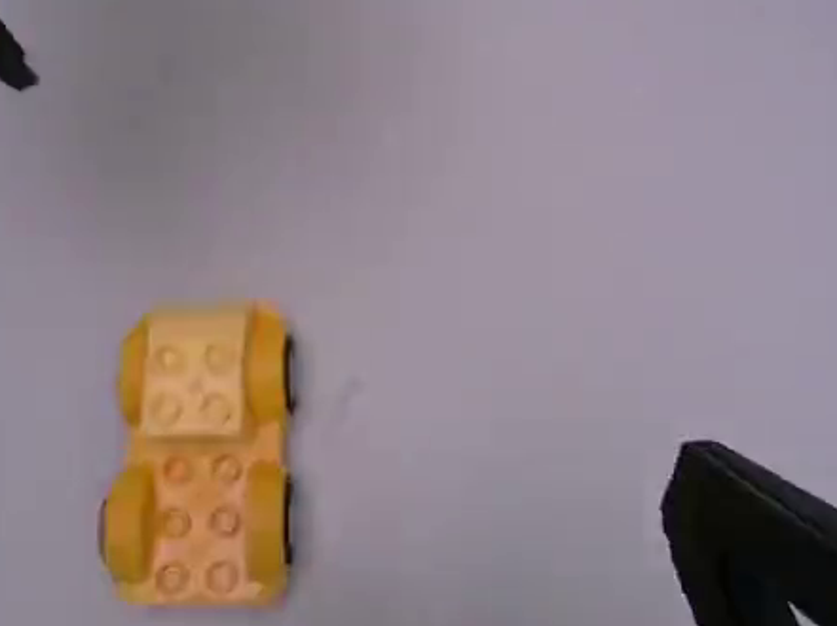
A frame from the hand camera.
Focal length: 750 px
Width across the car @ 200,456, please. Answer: 5.3 cm.
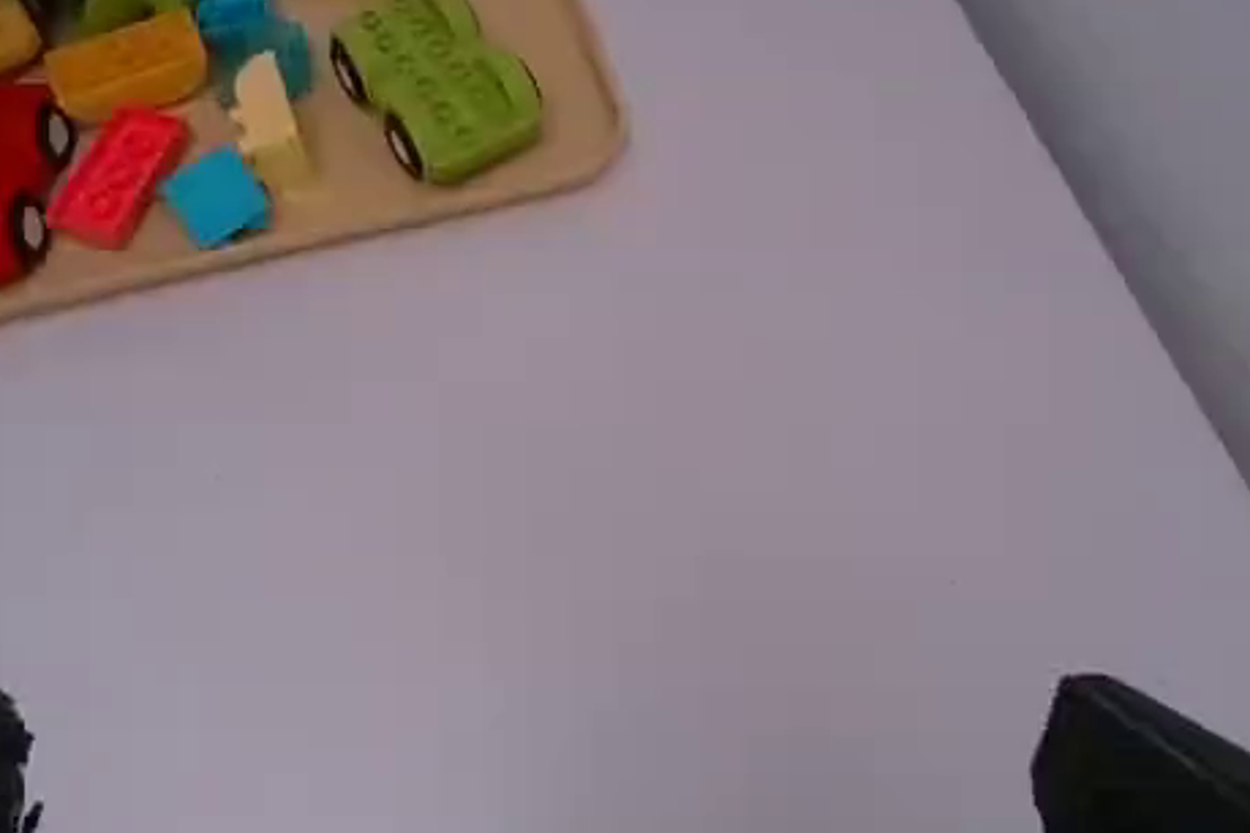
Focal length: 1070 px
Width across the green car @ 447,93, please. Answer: 5.8 cm.
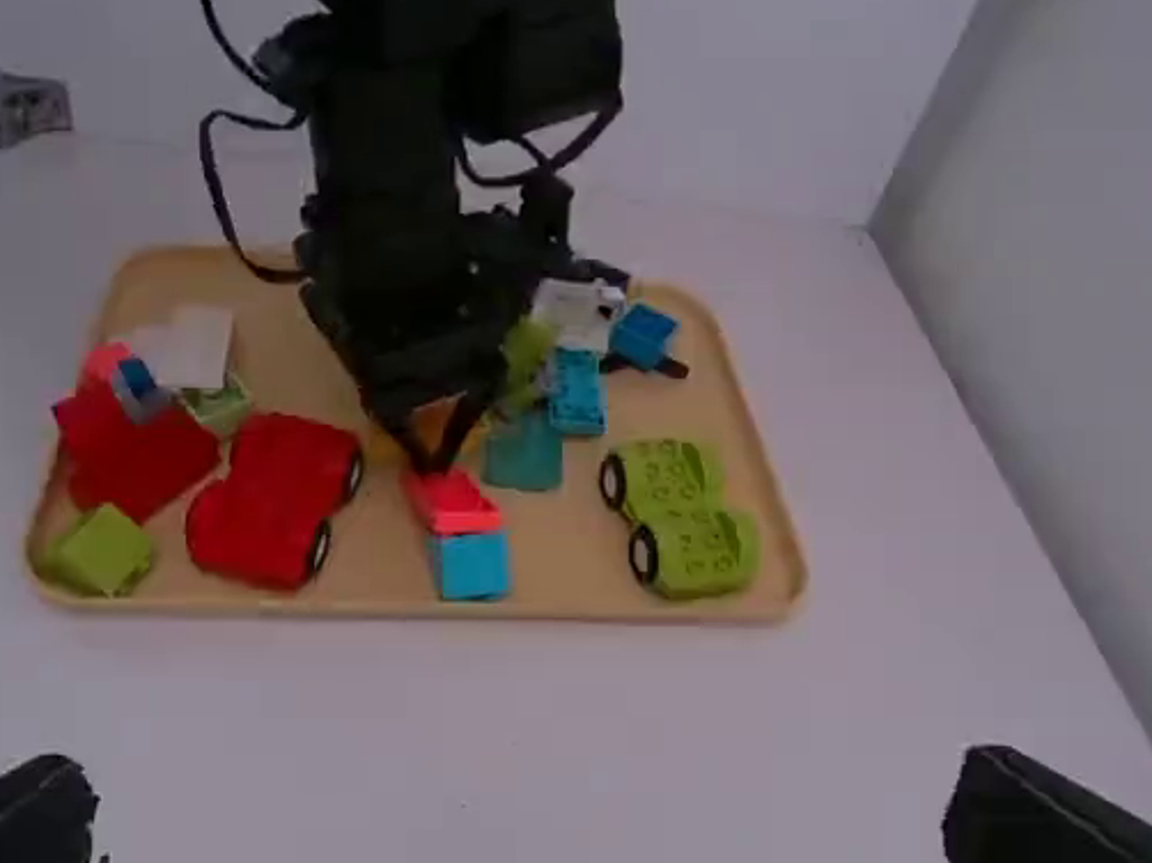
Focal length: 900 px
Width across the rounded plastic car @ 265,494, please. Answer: 5.6 cm.
